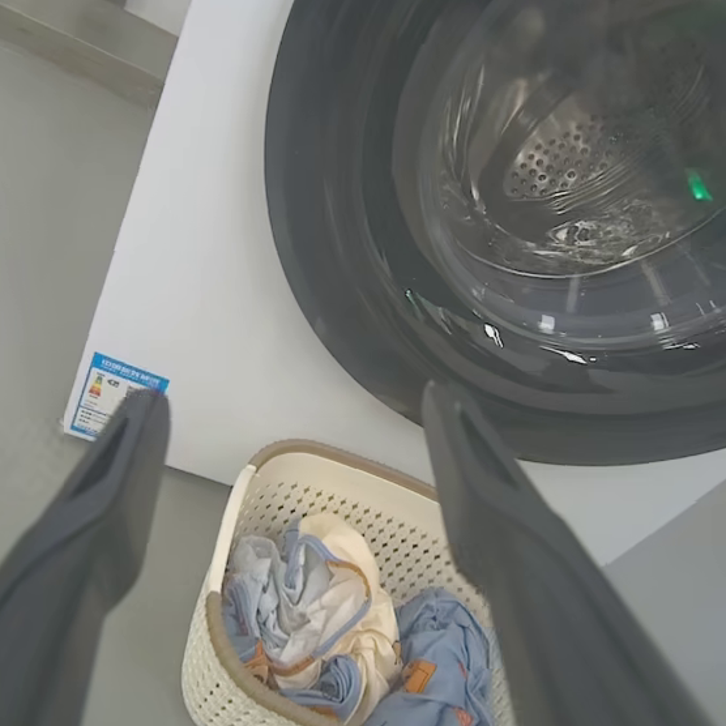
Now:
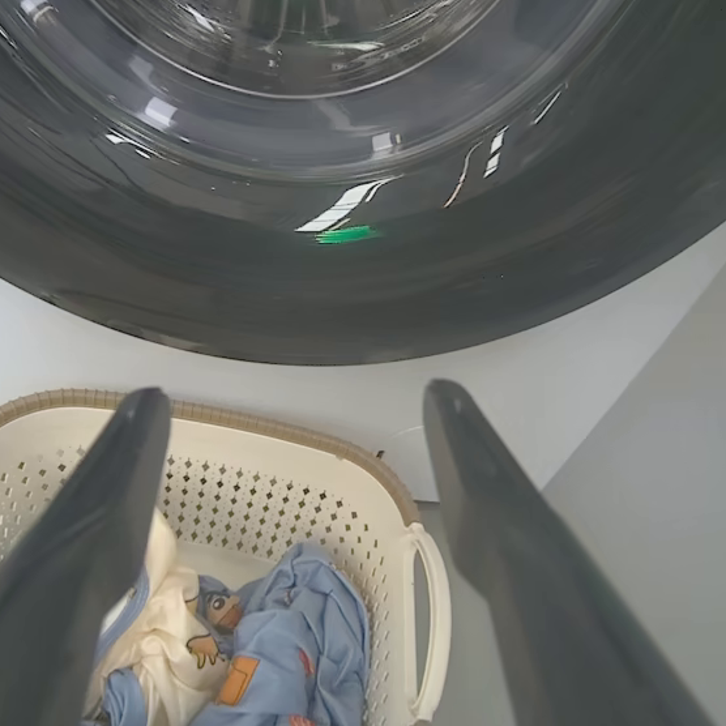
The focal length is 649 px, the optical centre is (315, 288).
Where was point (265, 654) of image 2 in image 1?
[439, 661]
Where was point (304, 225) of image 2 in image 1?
[541, 371]
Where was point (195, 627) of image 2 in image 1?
[396, 633]
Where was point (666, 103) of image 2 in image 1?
out of view
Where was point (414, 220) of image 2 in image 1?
[609, 382]
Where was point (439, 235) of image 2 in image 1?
[622, 396]
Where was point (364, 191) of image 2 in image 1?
[580, 357]
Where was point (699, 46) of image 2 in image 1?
out of view
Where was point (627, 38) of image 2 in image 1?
out of view
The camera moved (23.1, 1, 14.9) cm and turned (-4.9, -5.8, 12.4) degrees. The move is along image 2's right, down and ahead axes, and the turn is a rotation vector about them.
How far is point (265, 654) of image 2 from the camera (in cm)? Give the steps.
In image 1: (439, 661)
Lens distortion: small
Corrected for the turn = (439, 661) rotated by (4.9, 5.8, -12.4) degrees = (573, 560)
Shift in x = 573 - 265 = 308 px
Pixels from centre = 573 - 315 = 258 px
Depth = (focal length · move right - pixels from centre · move ahead) / shift = (649 · 23.1 - 258 · 14.9) / 308 = (14991.9 - 3844.2) / 308 = 11147.7 / 308 = 36.2 cm
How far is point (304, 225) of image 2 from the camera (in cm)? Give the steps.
In image 1: (541, 371)
Lens distortion: small
Corrected for the turn = (541, 371) rotated by (4.9, 5.8, -12.4) degrees = (623, 258)
Shift in x = 623 - 304 = 319 px
Pixels from centre = 623 - 315 = 308 px
Depth = (focal length · move right - pixels from centre · move ahead) / shift = (649 · 23.1 - 308 · 14.9) / 319 = (14991.9 - 4589.2) / 319 = 10402.7 / 319 = 32.6 cm
